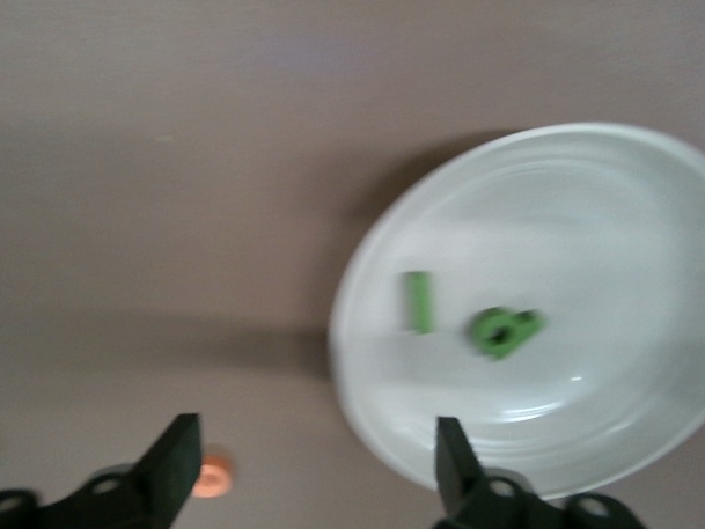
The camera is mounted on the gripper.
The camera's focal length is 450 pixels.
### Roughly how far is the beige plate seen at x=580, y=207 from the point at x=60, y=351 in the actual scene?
Approx. 10.6 in.

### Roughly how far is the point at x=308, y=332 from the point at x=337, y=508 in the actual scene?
Approx. 4.9 in.

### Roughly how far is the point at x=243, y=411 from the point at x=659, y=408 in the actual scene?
Approx. 8.8 in.

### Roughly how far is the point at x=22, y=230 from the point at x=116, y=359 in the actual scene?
Approx. 3.0 in.

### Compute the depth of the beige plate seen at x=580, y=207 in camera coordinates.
Approx. 8.1 in.

